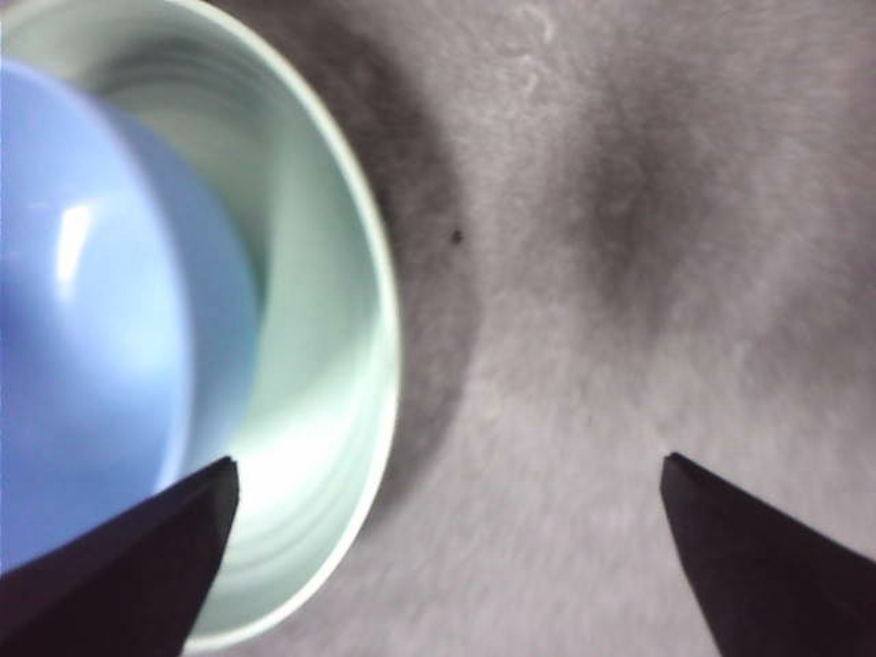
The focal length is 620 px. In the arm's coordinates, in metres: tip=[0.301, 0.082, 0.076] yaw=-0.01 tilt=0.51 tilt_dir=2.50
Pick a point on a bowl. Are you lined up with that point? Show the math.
Bowl: at (129, 304)
Where the gripper would land: (529, 420)
Offset right in the image ≈ -0.136 m
Offset up in the image ≈ 0.029 m
Image right, in the arm's axes = (cos(yaw), sin(yaw)) = (cos(-0.01), sin(-0.01)) = (1.000, -0.010)
Image up, in the arm's axes = (-sin(yaw), cos(yaw)) = (0.010, 1.000)
Move = offset right · image right + offset up · image up = -0.136 · (1.000, -0.010) + 0.029 · (0.010, 1.000) = (-0.136, 0.030) m
New position = tip + move = (0.301, 0.082) + (-0.136, 0.030) = (0.165, 0.112) m
Length of the move = √((-0.136)² + 0.030²) = 0.139 m
Lined up (within 0.02 m)? 0.139 ≥ 0.02, so no
